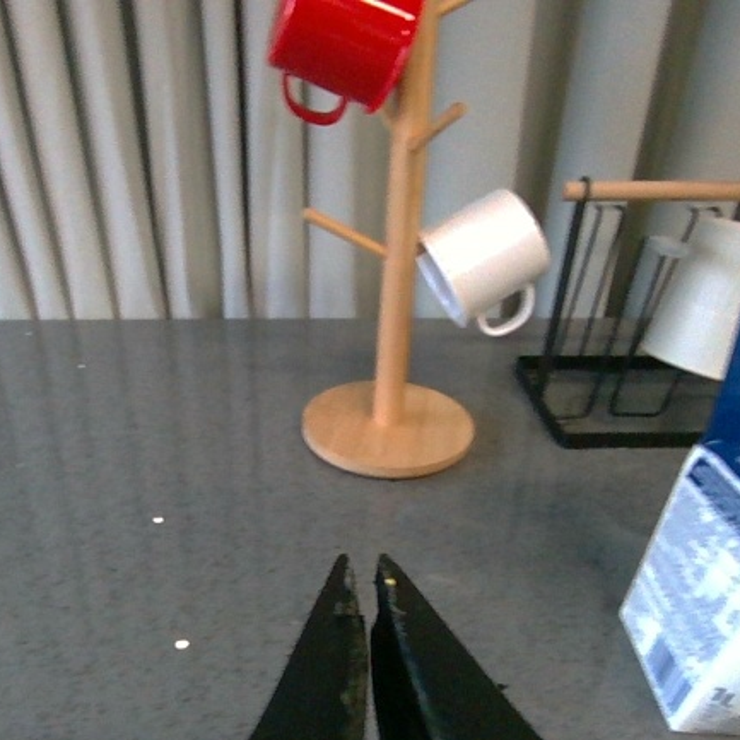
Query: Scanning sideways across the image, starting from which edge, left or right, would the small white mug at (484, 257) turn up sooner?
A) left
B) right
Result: B) right
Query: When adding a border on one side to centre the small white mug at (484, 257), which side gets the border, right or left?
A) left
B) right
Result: B) right
